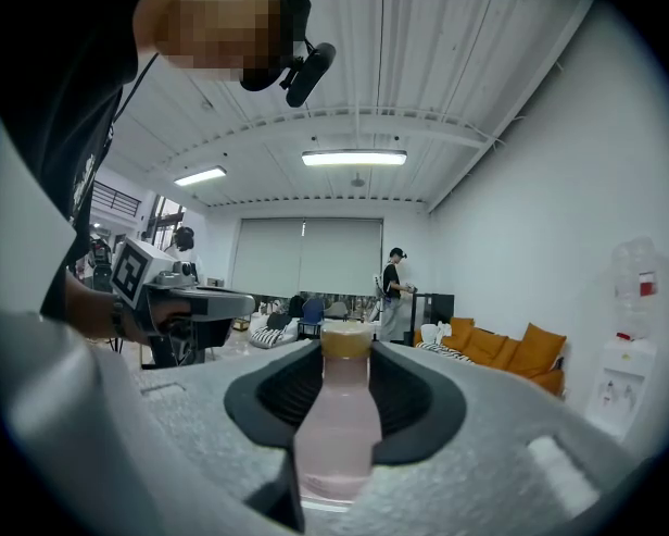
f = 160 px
the surface at 238,131 or the surface at 406,211 farther away ... the surface at 406,211
lens-to-surface at 354,244 distance ... 3.66 m
the surface at 406,211 to the surface at 354,244 dist ... 1.41 m
deeper object, the surface at 356,257 vs the surface at 478,294 ... the surface at 356,257
